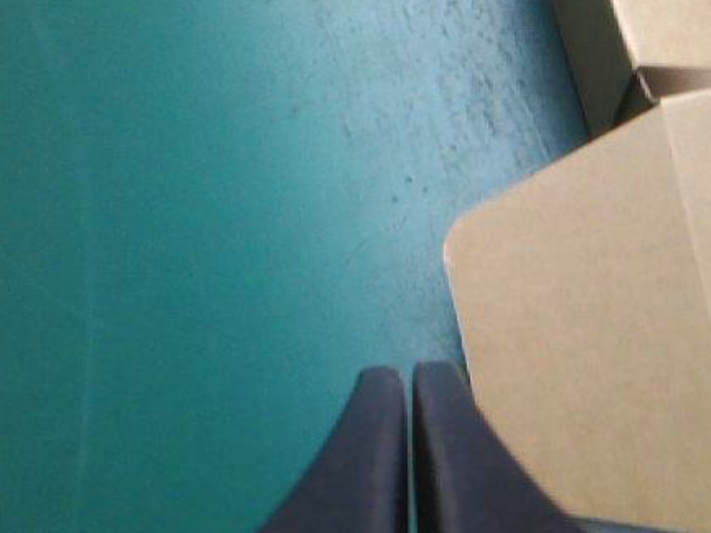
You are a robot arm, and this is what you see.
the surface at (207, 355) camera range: 41.3 cm
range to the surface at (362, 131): 44.0 cm
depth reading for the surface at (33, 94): 47.9 cm
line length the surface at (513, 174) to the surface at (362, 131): 8.5 cm
